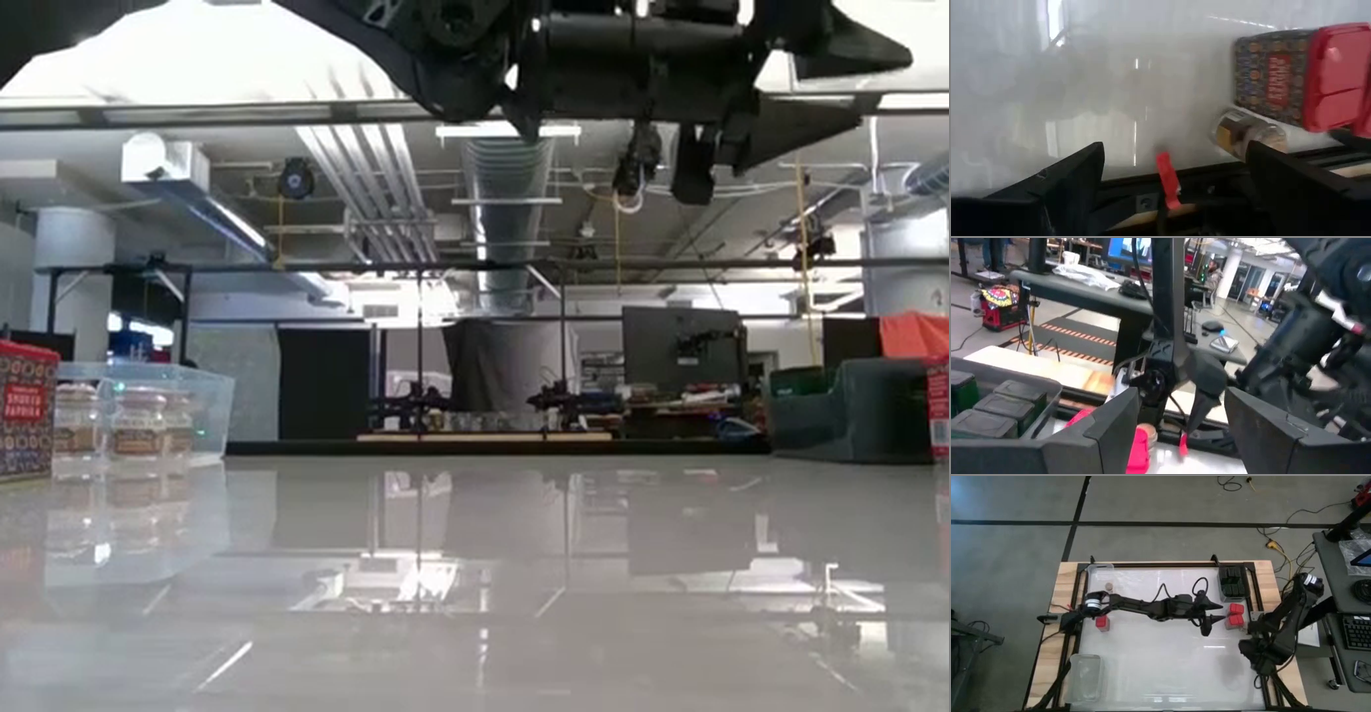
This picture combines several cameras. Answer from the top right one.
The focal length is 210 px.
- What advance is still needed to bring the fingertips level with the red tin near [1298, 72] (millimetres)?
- About 42 mm.
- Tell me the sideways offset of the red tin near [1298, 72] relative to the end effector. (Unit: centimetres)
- 7.9 cm right.
